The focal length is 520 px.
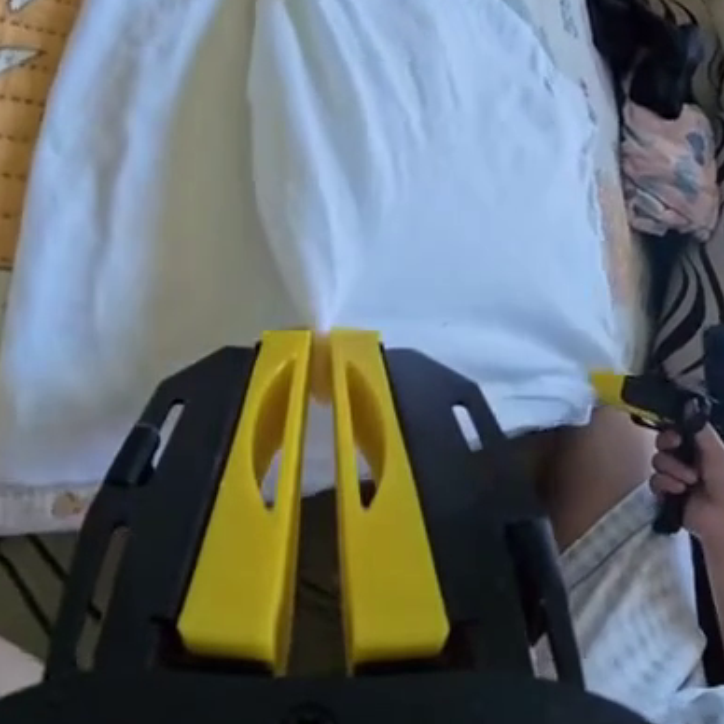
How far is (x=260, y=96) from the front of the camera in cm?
24.9

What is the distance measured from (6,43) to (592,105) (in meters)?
0.85

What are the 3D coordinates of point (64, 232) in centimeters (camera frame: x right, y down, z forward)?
(-11.5, -4.9, 17.8)

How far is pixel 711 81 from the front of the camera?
1141 millimetres

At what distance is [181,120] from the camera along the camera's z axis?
8.48 inches

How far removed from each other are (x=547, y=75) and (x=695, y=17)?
45.54 inches

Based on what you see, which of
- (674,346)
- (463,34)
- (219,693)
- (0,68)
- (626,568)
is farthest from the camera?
(674,346)

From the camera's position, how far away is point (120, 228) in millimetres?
196

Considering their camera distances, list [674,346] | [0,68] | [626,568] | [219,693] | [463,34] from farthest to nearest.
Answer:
[674,346]
[626,568]
[463,34]
[0,68]
[219,693]

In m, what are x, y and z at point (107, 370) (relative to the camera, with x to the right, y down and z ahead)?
(-0.102, 0.005, 0.195)

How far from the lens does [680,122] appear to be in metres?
0.92

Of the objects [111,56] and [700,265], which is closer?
[111,56]

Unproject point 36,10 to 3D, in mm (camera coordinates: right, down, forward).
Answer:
(-140, -152, 167)

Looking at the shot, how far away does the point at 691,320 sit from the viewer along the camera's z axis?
3.043ft

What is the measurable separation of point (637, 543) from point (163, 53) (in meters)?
0.71

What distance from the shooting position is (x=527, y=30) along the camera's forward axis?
538 millimetres

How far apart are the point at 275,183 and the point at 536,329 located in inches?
13.78

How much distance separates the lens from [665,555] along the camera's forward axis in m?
0.60

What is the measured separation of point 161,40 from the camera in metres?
0.20

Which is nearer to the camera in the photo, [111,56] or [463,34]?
[111,56]

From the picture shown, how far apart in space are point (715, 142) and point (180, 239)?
1319 millimetres

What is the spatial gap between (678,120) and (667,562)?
33.97 inches

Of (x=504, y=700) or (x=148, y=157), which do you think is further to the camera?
(x=148, y=157)
